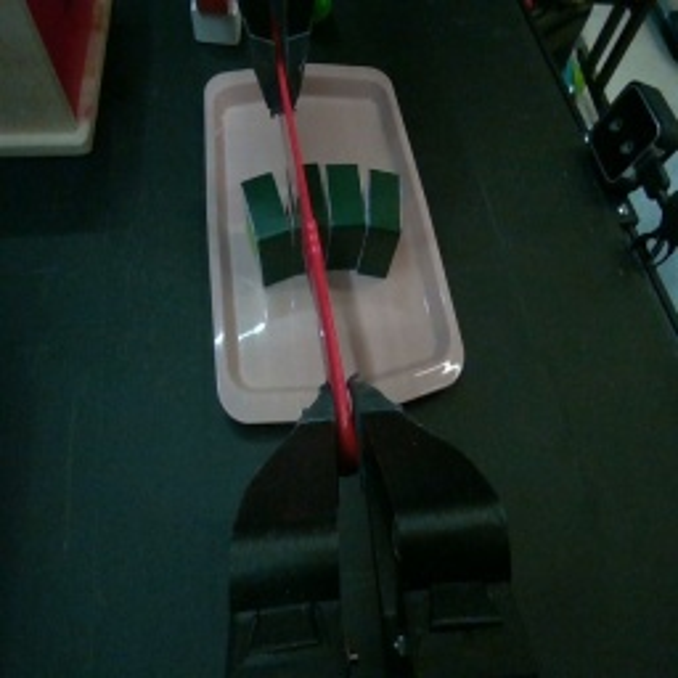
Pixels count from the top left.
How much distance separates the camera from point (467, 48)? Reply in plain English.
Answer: 388mm from the camera.
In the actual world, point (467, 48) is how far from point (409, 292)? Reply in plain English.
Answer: That's roughly 225mm.
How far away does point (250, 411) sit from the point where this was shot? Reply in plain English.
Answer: 233mm, roughly.
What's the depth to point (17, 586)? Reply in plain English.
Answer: It's roughly 199mm from the lens.
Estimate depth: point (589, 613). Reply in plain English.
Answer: Its depth is about 222mm.
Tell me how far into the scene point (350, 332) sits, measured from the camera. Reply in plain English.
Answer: I'd say 263mm.
